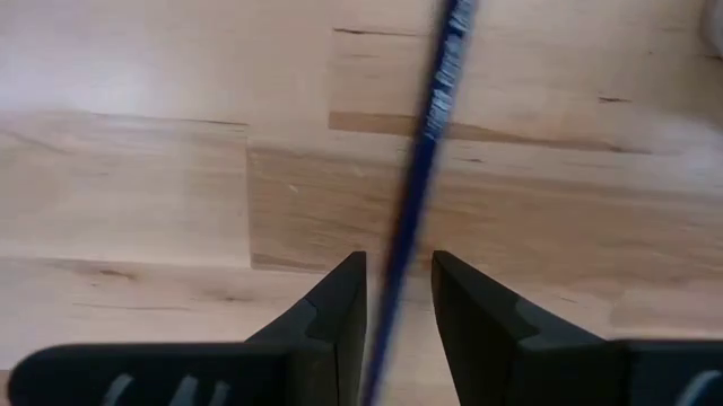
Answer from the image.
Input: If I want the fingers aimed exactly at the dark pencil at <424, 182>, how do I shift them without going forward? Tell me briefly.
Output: 0.5 cm right and 2.4 cm up, roughly.
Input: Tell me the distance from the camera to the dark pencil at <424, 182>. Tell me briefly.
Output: That's 10.5 cm.
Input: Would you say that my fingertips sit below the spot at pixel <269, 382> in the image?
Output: No.
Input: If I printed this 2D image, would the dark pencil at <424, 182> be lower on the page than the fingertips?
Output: No.
